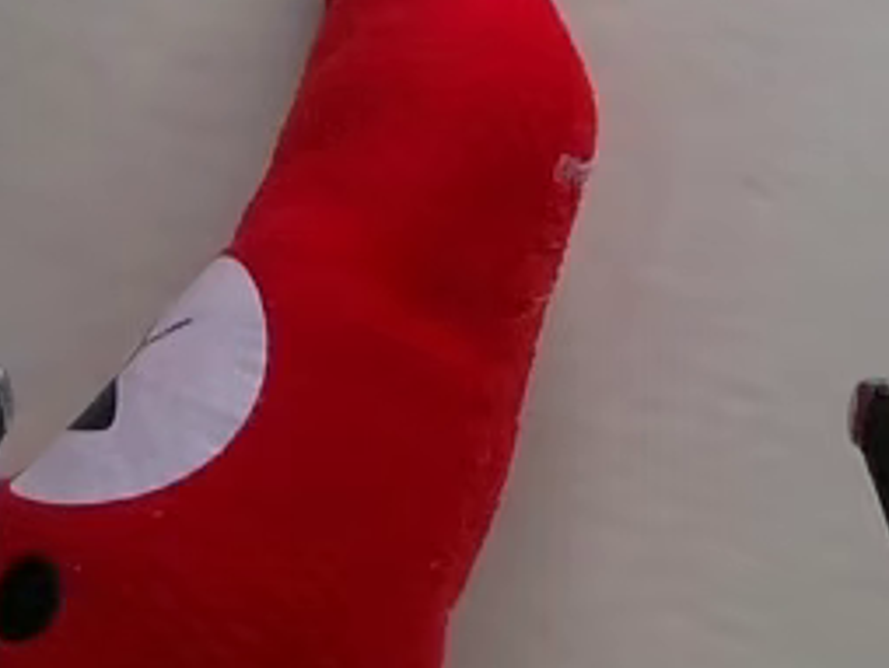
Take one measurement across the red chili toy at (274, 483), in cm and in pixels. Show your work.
Actual size ≈ 3.6 cm
Opposite edges: (80, 421), (477, 549)
Apparent size = √((477 − 80)² + (549 − 421)²) = 417 px
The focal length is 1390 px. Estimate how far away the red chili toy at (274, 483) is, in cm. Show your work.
Depth = focal length × actual size ÷ apparent size = 1390 × 3.6 ÷ 417 = 12.0 cm
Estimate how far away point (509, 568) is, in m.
0.138
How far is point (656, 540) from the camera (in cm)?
13.7
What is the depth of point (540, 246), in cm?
12.7
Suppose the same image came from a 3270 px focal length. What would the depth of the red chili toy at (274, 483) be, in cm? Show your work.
Depth = focal length × actual size ÷ apparent size = 3270 × 3.6 ÷ 417 = 28.2 cm
